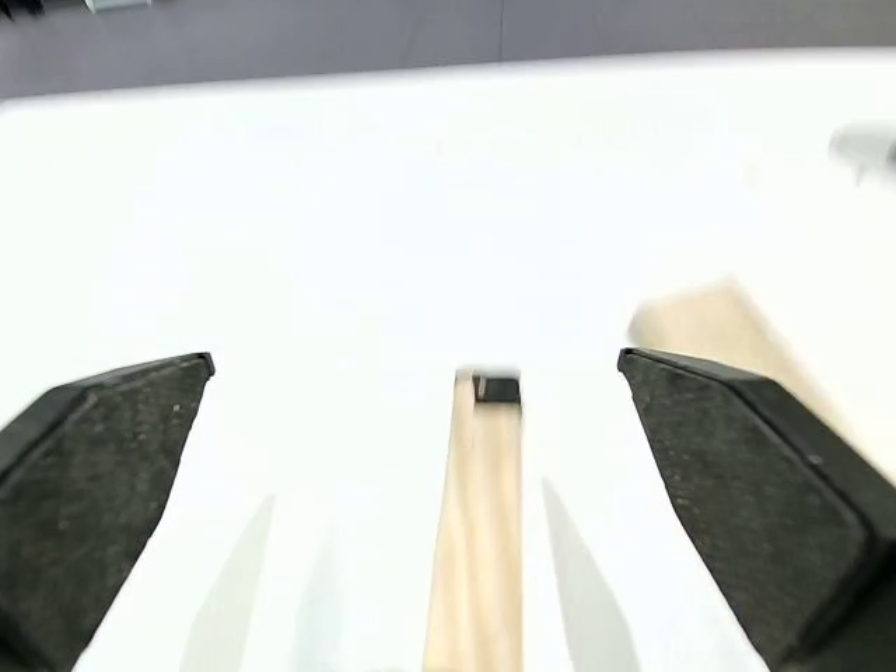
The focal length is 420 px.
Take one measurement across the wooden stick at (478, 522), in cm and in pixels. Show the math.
Actual size: about 2.9 cm
Edges: (440, 522), (520, 522)
Size in the image = 520 - 440 = 80 px
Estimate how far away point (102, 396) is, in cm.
7.3
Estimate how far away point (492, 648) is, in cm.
13.0
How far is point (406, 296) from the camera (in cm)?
22.4
